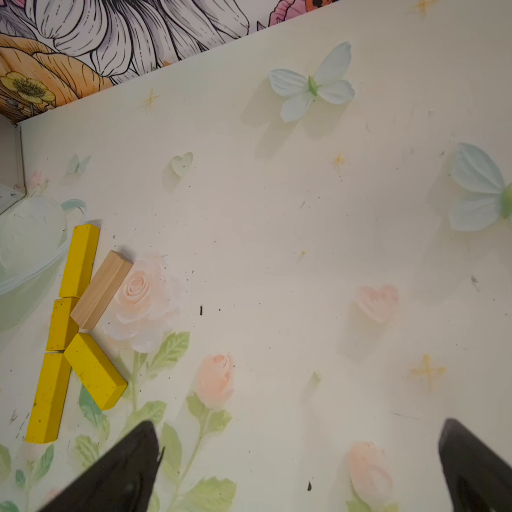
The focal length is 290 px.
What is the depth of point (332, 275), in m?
0.282
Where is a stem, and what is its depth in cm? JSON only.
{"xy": [203, 420], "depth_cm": 28.6}
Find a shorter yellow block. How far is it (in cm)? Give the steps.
Pixel: (97, 373)
Edges: (80, 380), (109, 359)
Size in pixels = √((109 − 80)² + (380 − 359)²) = 36 px
Physical size ≈ 3.9 cm
Depth = focal length × physical size ÷ size in pixels = 290 × 3.9 ÷ 36 = 31.4 cm
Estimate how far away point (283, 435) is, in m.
0.260
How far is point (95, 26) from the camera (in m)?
0.396
